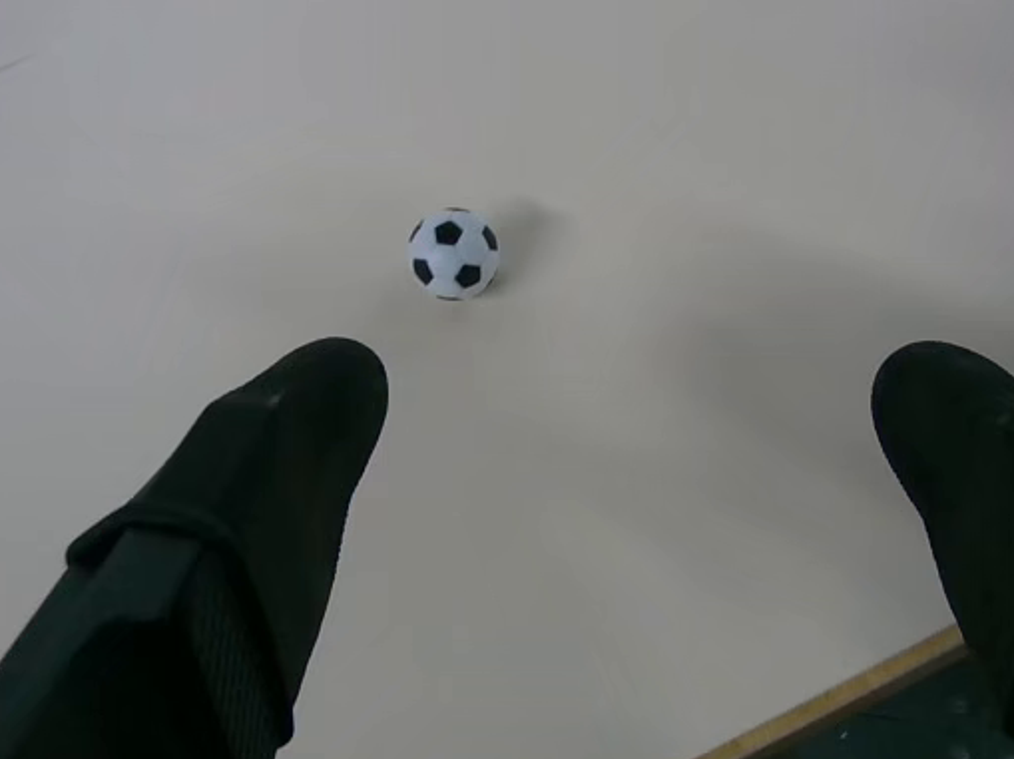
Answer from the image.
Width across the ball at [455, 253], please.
2.3 centimeters

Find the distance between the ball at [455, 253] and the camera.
19.8 centimeters

